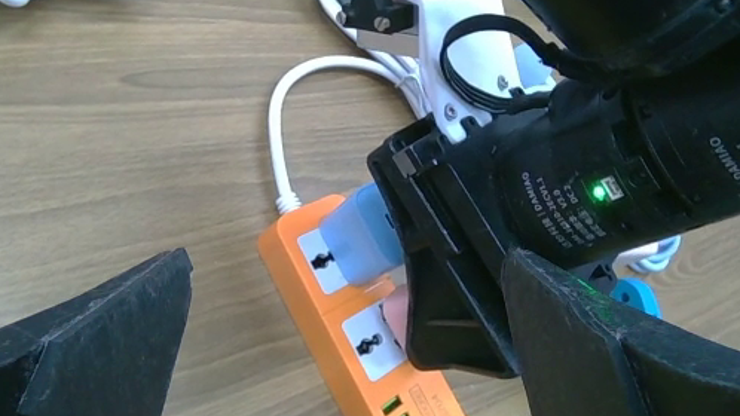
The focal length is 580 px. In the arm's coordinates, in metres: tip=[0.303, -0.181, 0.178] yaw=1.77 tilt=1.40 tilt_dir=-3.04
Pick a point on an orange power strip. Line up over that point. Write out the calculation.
Orange power strip: at (403, 412)
Where the gripper would land: (195, 374)
Offset right in the image ≈ 0.099 m
Offset up in the image ≈ -0.015 m
Image right, in the arm's axes = (cos(yaw), sin(yaw)) = (cos(1.77), sin(1.77)) = (-0.198, 0.980)
Image up, in the arm's axes = (-sin(yaw), cos(yaw)) = (-0.980, -0.198)
Move = offset right · image right + offset up · image up = 0.099 · (-0.198, 0.980) + (-0.015) · (-0.980, -0.198) = (-0.005, 0.100) m
New position = tip + move = (0.303, -0.181) + (-0.005, 0.100) = (0.298, -0.081) m
Length of the move = √((-0.005)² + 0.100²) = 0.100 m
Already lined up (within 0.02 m)? 0.100 ≥ 0.02, so no
